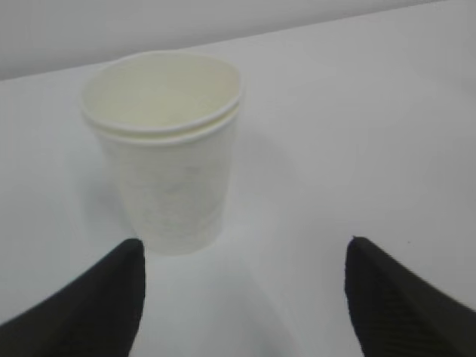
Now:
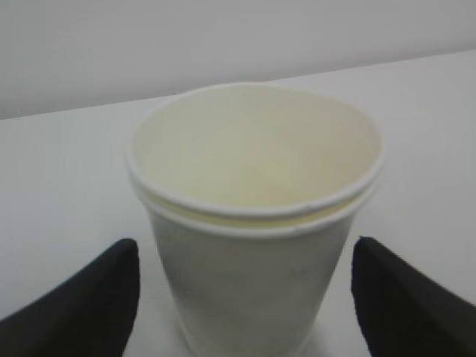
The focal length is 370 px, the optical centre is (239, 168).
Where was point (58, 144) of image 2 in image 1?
[29, 105]
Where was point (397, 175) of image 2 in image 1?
[302, 117]
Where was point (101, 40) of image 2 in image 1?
[57, 13]
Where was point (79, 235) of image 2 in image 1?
[56, 170]
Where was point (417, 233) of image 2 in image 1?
[307, 156]
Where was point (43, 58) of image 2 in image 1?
[7, 32]
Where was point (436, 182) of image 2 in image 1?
[330, 120]
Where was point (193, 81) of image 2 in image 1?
[144, 47]
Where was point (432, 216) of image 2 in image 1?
[321, 144]
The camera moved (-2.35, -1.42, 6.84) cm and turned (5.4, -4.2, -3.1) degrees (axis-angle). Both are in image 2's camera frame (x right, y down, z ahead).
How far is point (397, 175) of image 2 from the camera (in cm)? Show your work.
Same point in image 1: (302, 117)
Lens distortion: small
Without the rotation = (302, 117) rotated by (-5.4, 4.2, 3.1) degrees = (331, 156)
Disparity in x = 331 - 397 = -66 px
Pixels from centre = 331 - 239 = 92 px
Depth = (focal length * move right - pixels from centre * move ahead) / disparity = (370 * (-2.35) - 92 * 6.84) / (-66) = (-869.5 - 629.28) / (-66) = -1498.78 / (-66) = 22.7 cm
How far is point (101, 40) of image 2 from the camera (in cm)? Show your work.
Same point in image 1: (57, 13)
Lens distortion: small
Without the rotation = (57, 13) rotated by (-5.4, 4.2, 3.1) degrees = (102, 48)
Disparity in y = 48 - 40 = 8 px, too small to triangulate
Depth ~ 30.5 cm
